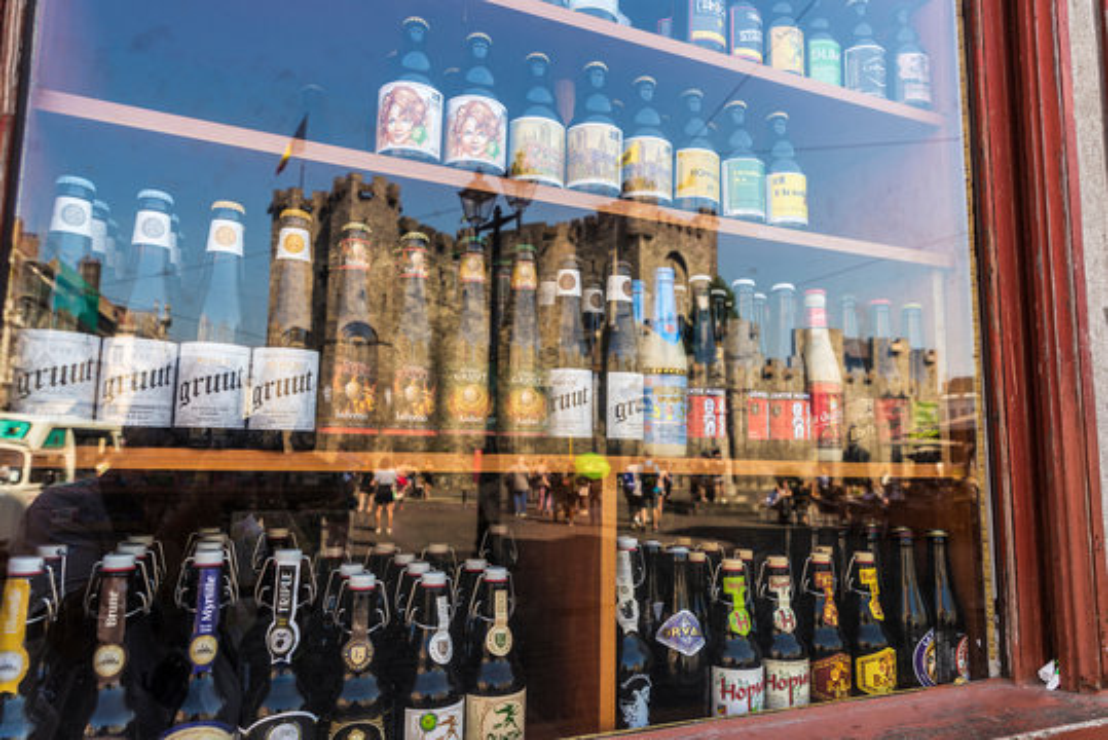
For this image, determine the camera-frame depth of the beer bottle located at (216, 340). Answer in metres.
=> 0.952 metres
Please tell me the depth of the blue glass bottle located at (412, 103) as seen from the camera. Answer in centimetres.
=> 102.4 centimetres
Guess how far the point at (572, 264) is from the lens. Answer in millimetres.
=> 1229 millimetres
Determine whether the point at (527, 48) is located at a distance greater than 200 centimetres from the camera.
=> no
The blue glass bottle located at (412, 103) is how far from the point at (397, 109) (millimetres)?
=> 20 millimetres
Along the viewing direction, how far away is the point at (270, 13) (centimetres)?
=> 109.8 centimetres
